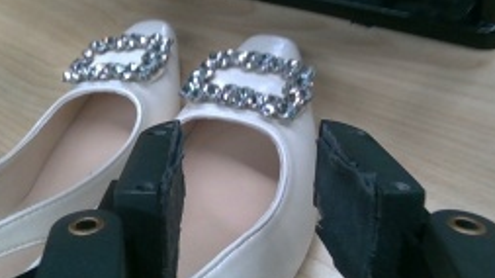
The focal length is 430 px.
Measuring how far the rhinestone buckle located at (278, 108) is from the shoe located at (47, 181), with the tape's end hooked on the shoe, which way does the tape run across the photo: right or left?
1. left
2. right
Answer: 2. right
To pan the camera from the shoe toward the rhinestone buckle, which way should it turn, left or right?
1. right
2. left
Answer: 1. right
